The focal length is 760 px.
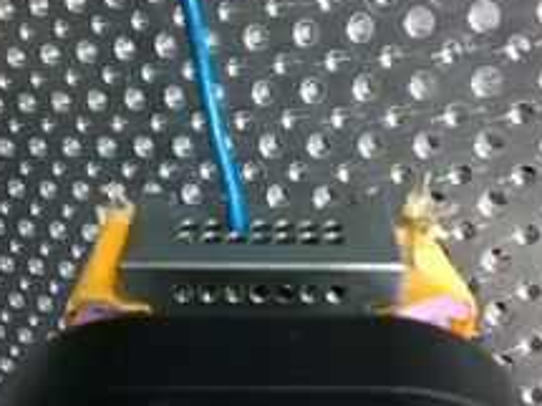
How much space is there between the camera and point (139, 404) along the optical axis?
0.076m

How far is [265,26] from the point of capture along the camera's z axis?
0.877 feet

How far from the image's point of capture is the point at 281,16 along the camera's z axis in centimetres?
26.3

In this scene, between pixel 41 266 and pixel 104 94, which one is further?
pixel 41 266

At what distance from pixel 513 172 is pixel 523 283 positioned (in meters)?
0.039

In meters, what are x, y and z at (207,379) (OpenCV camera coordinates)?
(-0.007, 0.019, 0.079)

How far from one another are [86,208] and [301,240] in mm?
241

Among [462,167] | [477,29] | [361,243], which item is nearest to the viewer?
[361,243]

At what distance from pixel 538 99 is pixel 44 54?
0.200 metres

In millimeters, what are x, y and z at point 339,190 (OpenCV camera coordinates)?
(25, -5, 276)

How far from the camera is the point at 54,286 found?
36.9cm

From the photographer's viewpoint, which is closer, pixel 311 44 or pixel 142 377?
pixel 142 377

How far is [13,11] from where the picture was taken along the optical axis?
1.047 feet

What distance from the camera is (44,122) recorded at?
33.3 centimetres

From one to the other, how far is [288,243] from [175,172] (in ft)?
0.672

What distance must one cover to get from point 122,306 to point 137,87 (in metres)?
0.205

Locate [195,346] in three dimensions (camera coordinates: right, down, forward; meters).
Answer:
(-0.008, 0.016, 0.084)

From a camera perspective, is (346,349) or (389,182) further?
(389,182)

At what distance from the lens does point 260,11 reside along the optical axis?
0.872 ft

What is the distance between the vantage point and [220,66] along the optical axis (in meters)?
0.281

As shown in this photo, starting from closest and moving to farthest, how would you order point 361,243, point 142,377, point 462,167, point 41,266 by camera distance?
1. point 142,377
2. point 361,243
3. point 462,167
4. point 41,266

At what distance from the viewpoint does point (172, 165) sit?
312 millimetres
